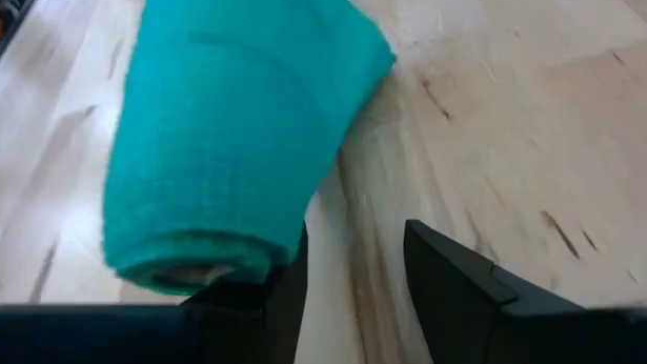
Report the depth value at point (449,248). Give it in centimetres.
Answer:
8.0
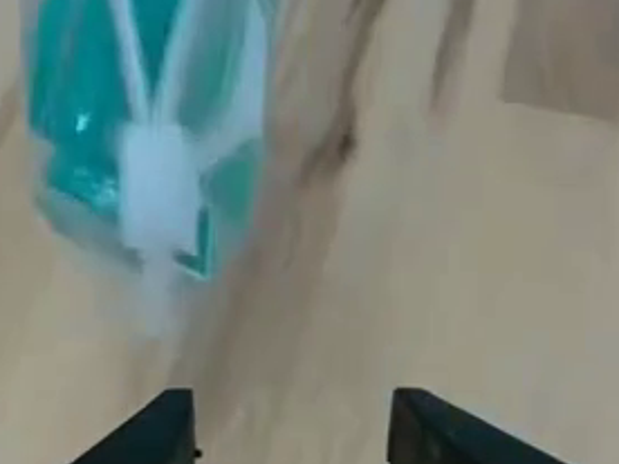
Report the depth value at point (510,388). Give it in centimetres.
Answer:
23.7
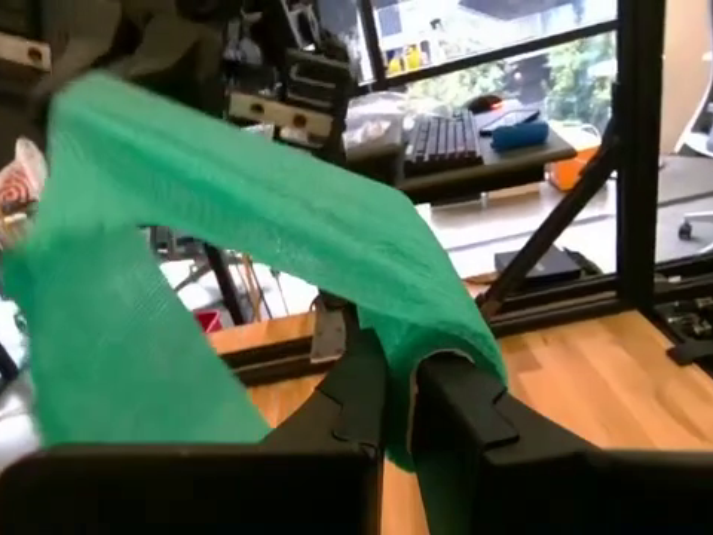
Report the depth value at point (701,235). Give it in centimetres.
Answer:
222.4
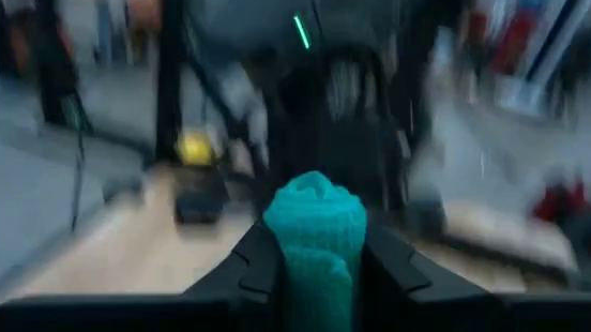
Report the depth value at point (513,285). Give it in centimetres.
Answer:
53.9
